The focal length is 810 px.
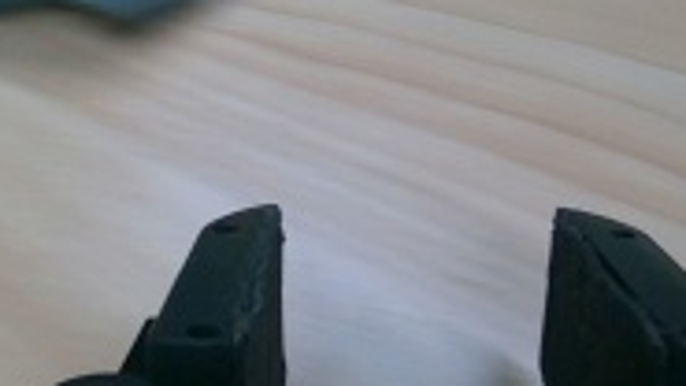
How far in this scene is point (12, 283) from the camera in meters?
0.12

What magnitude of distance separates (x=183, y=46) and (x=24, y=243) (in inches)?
1.89

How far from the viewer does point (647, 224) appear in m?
0.13

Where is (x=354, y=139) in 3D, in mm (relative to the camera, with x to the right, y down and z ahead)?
(2, -9, 140)

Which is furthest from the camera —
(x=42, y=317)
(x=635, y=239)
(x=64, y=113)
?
(x=64, y=113)

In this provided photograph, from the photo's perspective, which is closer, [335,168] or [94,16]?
[335,168]

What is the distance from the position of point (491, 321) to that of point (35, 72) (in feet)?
0.30

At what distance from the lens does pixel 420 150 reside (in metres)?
0.14

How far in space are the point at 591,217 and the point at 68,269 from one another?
3.08 inches

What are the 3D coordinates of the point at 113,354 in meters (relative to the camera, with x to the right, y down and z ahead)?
(-0.033, 0.024, 0.116)

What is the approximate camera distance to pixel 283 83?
147mm

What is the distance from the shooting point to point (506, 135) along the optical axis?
0.14m

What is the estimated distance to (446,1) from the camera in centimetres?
16.0

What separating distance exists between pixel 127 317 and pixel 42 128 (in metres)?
0.04

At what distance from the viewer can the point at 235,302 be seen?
0.07 meters

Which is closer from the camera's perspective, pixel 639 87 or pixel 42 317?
pixel 42 317

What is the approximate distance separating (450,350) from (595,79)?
0.202 feet

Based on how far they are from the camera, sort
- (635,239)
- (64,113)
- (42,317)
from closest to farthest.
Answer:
(635,239) < (42,317) < (64,113)

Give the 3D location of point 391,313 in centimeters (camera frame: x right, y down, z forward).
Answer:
(0.7, 1.8, 12.0)

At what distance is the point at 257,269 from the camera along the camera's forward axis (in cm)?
8.2

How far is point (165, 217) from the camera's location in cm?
13.0

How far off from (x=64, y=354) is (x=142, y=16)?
0.07 meters
